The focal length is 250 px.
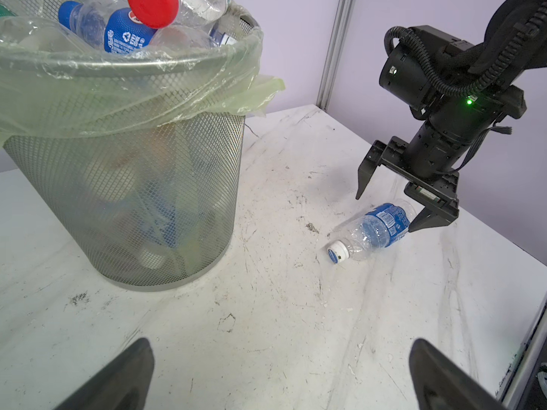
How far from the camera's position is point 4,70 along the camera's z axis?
0.144m

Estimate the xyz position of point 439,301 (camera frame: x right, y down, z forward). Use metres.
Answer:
(0.268, 0.145, 0.396)

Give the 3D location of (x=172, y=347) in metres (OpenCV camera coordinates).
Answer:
(-0.122, 0.163, 0.313)

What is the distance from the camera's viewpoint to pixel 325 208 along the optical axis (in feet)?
1.681

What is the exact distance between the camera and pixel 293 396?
291mm

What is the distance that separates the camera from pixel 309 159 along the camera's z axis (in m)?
0.626

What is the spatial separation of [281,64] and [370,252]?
1.774ft

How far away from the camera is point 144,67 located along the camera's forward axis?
0.159 meters

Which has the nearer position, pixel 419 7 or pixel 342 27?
pixel 419 7

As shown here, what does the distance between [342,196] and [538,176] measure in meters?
0.392

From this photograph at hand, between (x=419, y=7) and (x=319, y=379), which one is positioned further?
(x=419, y=7)

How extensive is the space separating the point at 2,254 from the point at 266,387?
15.75 inches

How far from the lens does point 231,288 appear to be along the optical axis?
37.3 centimetres

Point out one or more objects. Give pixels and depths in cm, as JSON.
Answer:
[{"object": "blue-labelled bottle", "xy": [379, 225], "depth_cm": 41.1}]

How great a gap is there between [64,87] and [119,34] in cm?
8.5

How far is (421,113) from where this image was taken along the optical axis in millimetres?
301

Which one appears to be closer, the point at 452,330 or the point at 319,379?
the point at 319,379

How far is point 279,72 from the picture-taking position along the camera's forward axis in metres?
0.726
